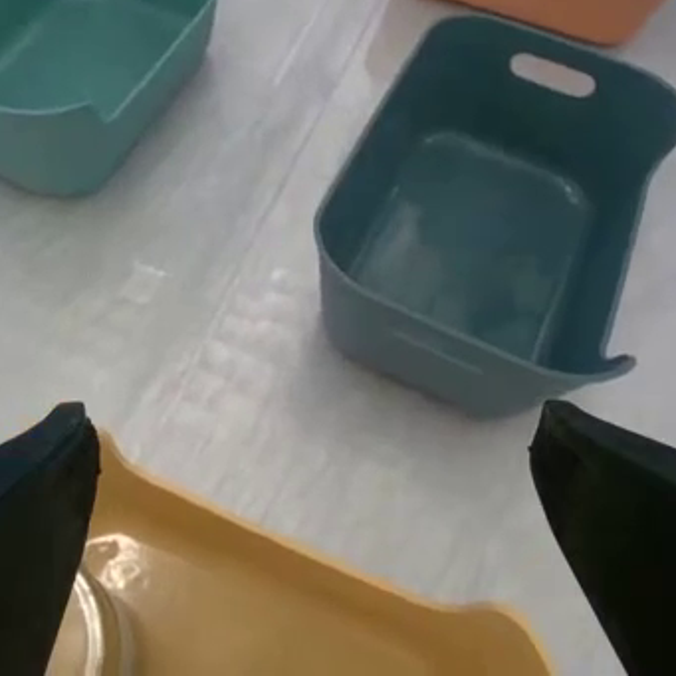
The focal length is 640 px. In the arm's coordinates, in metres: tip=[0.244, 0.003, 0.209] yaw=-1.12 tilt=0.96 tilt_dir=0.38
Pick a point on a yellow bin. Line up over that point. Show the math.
Yellow bin: at (270, 577)
Where the gripper would land: (236, 634)
Offset right in the picture ≈ 0.013 m
Offset up in the picture ≈ 0.020 m
Picture right, in the arm's axes = (cos(yaw), sin(yaw)) = (cos(-1.12), sin(-1.12)) = (0.436, -0.900)
Picture up, in the arm's axes = (-sin(yaw), cos(yaw)) = (0.900, 0.436)
Move = offset right × picture right + offset up × picture up = 0.013 × (0.436, -0.900) + 0.020 × (0.900, 0.436) = (0.024, -0.003) m
Goal = tip + move = (0.244, 0.003) + (0.024, -0.003) = (0.268, 0.000) m
Length of the move = √(0.024² + (-0.003)²) = 0.024 m
Lined up to begin with (within 0.02 m)? 0.024 ≥ 0.02, so no
